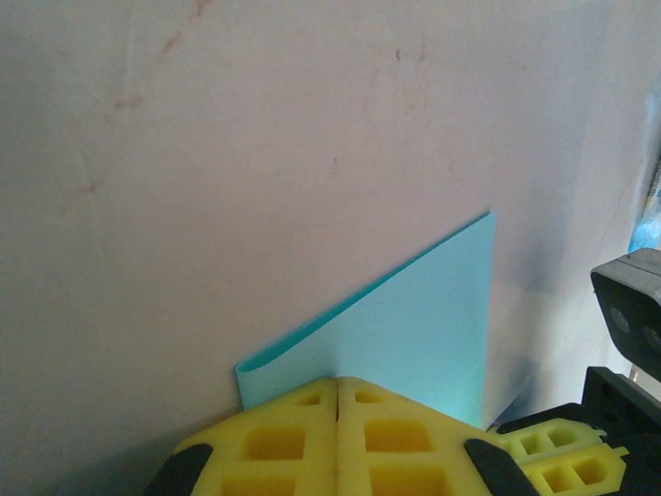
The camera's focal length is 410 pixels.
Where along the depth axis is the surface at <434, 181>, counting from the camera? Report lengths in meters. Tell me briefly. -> About 0.106 m from the camera.
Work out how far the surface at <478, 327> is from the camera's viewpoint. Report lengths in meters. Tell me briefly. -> 0.147 m from the camera.
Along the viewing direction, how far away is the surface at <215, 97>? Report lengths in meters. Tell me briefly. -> Somewhere near 0.060 m.
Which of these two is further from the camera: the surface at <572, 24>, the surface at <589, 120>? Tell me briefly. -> Looks like the surface at <589, 120>.
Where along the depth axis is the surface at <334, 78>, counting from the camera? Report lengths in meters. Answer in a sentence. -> Its depth is about 0.075 m.
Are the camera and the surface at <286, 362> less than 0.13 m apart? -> Yes.
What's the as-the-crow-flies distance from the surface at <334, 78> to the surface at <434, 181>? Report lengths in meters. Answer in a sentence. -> That's roughly 0.043 m.
